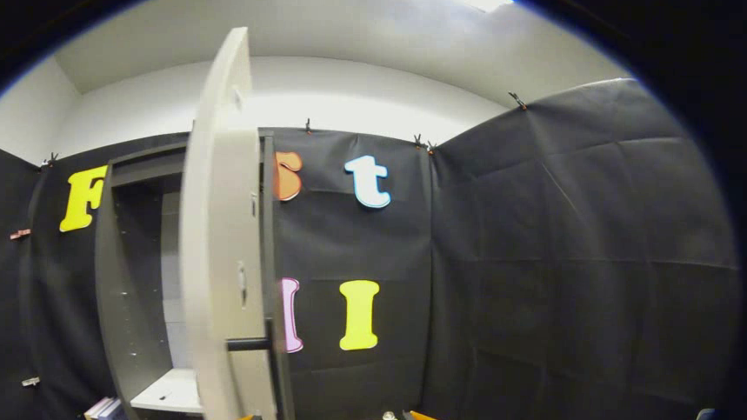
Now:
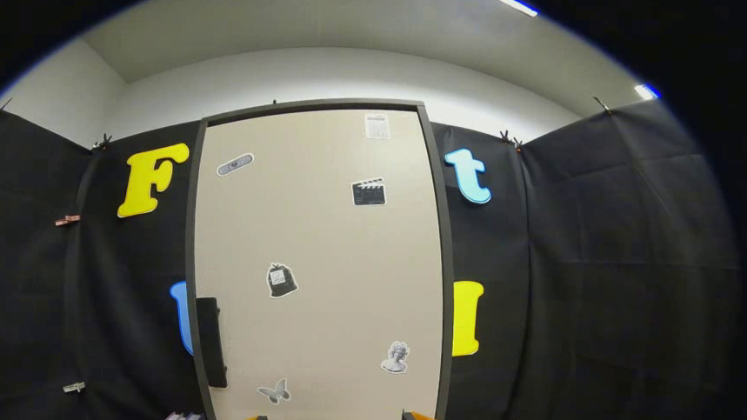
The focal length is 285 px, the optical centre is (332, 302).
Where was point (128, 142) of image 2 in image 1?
[71, 160]
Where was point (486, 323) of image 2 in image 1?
[386, 319]
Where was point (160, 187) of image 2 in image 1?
[94, 204]
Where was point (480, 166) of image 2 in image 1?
[382, 171]
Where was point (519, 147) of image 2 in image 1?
[432, 149]
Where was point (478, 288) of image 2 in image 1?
[373, 286]
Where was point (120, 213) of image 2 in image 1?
[62, 228]
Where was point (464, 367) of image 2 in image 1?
[364, 359]
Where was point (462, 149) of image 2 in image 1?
[365, 156]
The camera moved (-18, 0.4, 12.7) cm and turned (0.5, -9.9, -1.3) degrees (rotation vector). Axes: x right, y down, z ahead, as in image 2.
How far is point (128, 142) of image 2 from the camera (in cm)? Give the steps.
Match in image 1: (71, 160)
Lens distortion: too large to triangulate
Depth by eye: about 73.6 cm
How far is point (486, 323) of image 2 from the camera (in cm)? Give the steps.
Match in image 1: (386, 319)
Lens distortion: too large to triangulate
Depth by eye: about 96.8 cm
